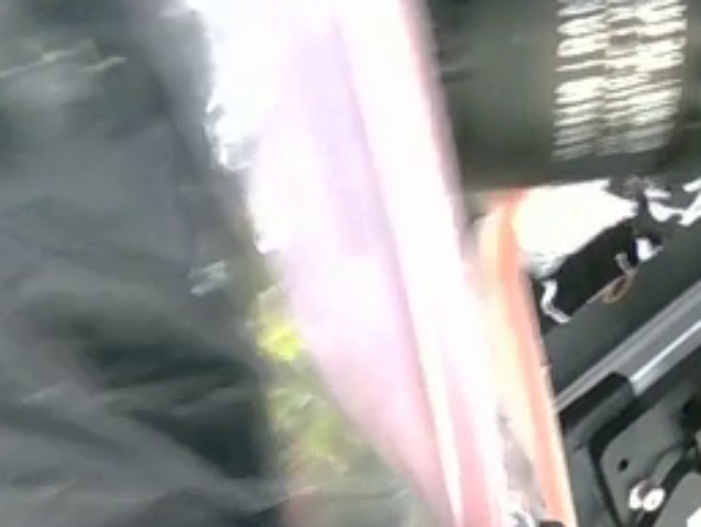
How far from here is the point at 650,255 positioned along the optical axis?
419 millimetres

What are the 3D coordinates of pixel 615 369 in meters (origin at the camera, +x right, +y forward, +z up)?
(0.108, 0.425, -0.043)

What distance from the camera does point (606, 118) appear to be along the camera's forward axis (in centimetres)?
13.8

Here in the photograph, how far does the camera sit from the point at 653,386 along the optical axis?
427 mm

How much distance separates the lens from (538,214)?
384 millimetres

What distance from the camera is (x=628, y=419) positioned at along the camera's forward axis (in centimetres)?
42.1

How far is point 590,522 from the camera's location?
42.4 centimetres

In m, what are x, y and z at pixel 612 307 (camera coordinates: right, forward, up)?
(0.104, 0.417, -0.017)

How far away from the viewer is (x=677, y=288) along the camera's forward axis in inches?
17.13

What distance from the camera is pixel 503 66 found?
13.4 centimetres

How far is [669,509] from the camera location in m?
0.446

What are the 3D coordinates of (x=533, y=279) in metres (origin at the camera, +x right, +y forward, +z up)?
(0.067, 0.388, -0.006)
